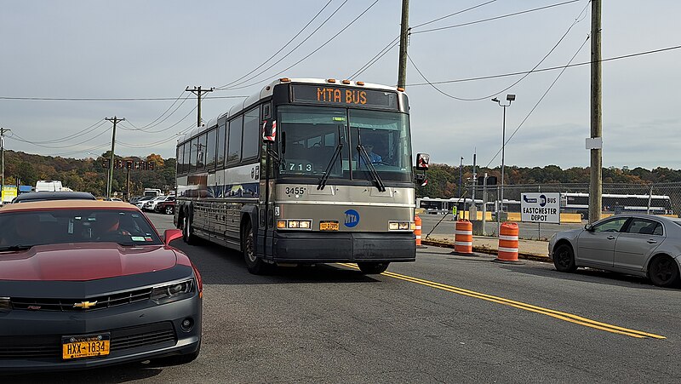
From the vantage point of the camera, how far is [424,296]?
10.2m

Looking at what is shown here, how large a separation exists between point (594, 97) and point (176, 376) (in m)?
15.8

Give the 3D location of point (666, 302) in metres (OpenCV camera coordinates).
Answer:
(5.19, 1.76, 10.48)

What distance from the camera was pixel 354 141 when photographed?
1159 cm

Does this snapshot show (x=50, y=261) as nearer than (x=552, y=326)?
Yes

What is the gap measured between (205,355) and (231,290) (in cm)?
417

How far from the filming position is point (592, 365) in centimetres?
618

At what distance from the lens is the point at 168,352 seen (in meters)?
5.34

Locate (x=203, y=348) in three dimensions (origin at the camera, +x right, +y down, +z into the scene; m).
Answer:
(-1.38, 1.57, 6.61)

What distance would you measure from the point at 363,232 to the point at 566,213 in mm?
49941

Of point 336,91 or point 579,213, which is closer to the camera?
point 336,91

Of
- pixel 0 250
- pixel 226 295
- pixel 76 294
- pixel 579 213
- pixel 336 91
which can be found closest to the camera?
pixel 76 294

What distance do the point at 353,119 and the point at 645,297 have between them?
5.78m

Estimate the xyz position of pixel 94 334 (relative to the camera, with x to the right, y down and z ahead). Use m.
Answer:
(-1.85, 1.07, 4.96)

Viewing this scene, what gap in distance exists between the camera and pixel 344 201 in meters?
11.4

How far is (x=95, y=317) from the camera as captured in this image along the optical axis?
16.2ft

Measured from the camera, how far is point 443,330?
7.65m

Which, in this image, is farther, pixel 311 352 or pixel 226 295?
pixel 226 295

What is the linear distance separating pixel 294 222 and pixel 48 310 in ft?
21.0

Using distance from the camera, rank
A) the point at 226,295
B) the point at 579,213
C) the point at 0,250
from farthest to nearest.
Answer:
the point at 579,213 → the point at 226,295 → the point at 0,250

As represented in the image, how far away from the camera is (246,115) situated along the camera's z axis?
44.6 ft

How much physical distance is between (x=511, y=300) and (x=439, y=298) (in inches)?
42.7

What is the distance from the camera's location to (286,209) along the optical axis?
11.1m
